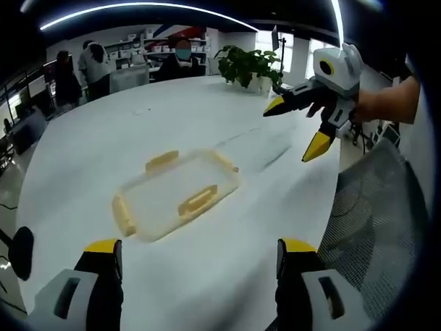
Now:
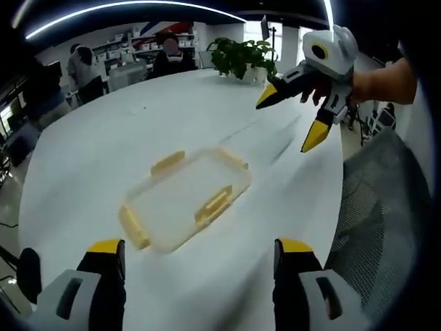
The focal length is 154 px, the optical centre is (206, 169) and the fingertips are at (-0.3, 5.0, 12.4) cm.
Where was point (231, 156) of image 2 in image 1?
[222, 159]
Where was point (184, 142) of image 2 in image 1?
[181, 143]
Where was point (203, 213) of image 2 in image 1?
[186, 208]
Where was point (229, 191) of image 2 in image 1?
[214, 190]
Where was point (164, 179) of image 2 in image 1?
[158, 176]
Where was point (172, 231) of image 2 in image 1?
[158, 222]
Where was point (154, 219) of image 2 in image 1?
[143, 210]
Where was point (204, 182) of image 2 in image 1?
[193, 181]
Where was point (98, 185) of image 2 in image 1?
[97, 176]
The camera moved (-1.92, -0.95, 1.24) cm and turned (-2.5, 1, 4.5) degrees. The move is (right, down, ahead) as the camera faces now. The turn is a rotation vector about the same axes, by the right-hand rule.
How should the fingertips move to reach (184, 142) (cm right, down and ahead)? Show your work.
Match in image 1: (181, 143)
Lens distortion: small
Corrected for the turn = (181, 143) rotated by (2.5, -1, -4.5) degrees = (176, 138)
Shift in x = 176 - 184 = -8 px, too small to triangulate
Depth: about 30.9 cm
Right of the camera: about -4.5 cm
Down from the camera: about -5.6 cm
Offset = (right, down, depth) - fingertips = (-4.5, -5.6, 30.9) - (-0.3, 5.0, 12.4) = (-4.2, -10.6, 18.5) cm
Would the fingertips close on that exact spot? no
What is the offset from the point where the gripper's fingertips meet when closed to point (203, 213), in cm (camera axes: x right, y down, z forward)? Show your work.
Match in image 1: (186, 208)
Lens distortion: small
Corrected for the turn = (186, 208) rotated by (2.5, -1, -4.5) degrees = (186, 203)
Shift in x = 186 - 203 = -17 px
Pixels from centre = 186 - 206 = -20 px
Depth = (focal length * move right - pixels from centre * move ahead) / shift = (154 * (-1.92) - (-20) * 1.24) / (-17) = (-295.68 - (-24.8)) / (-17) = -270.88 / (-17) = 15.9 cm
Right of the camera = (x - centre x) * depth / focal length = (203 - 206) * 15.9 / 154 = -0.3 cm
Down from the camera = (y - centre y) * depth / focal length = (213 - 169) * 15.9 / 154 = 4.5 cm
Offset = (right, down, depth) - fingertips = (-0.3, 4.5, 15.9) - (-0.3, 5.0, 12.4) = (0.0, -0.5, 3.5) cm
Would the fingertips close on that exact spot? no
